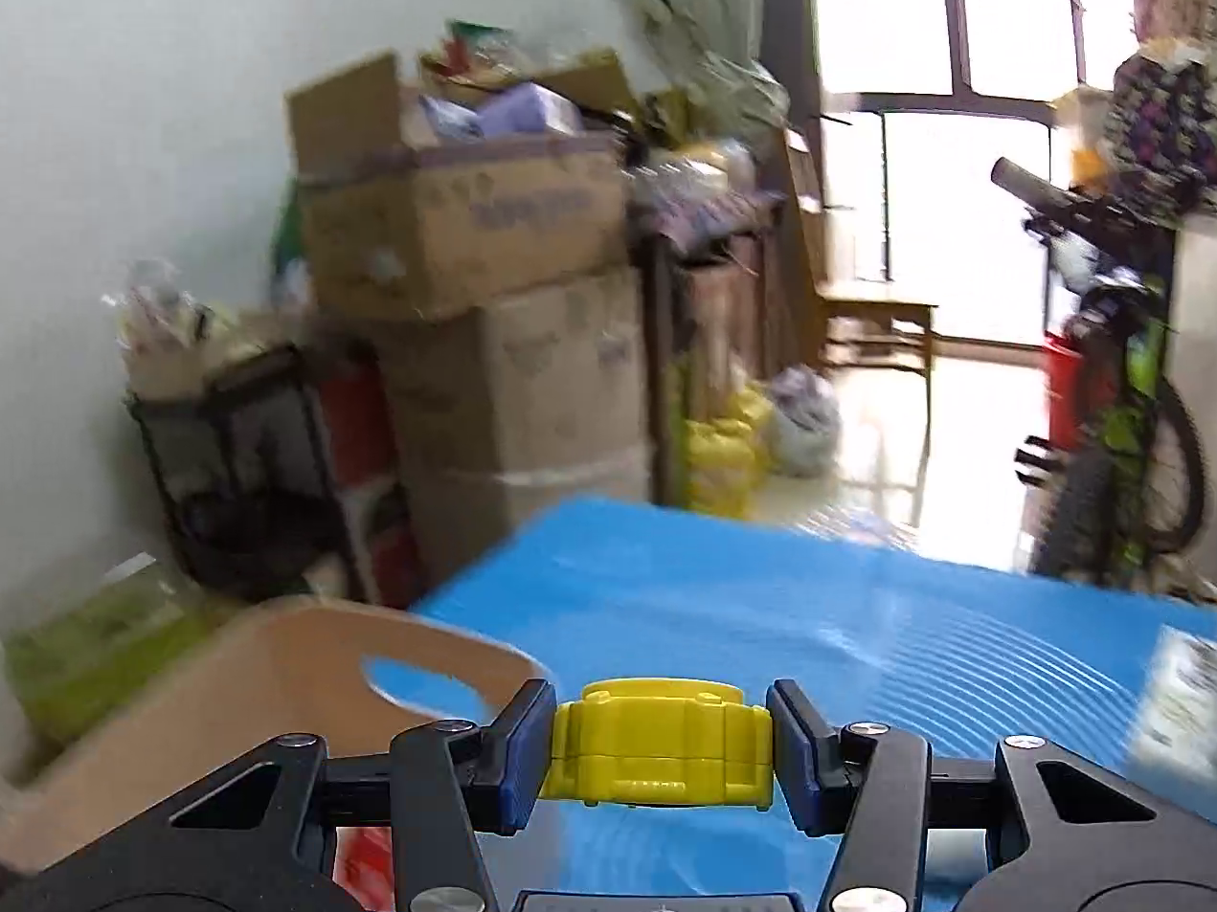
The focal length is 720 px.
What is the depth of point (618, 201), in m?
1.095
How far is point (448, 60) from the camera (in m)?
1.322
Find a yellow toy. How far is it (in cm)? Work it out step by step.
Pixel: (661, 742)
Opposite edges: (657, 806), (660, 678)
Size in the image = √((660 - 657)² + (806 - 678)²) = 128 px
Real size ≈ 2.3 cm
Distance from the camera = focal length × real size / size in the image = 720 × 2.3 / 128 = 12.9 cm
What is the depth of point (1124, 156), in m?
1.387
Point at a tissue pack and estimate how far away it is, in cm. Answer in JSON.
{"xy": [1203, 713], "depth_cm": 29.9}
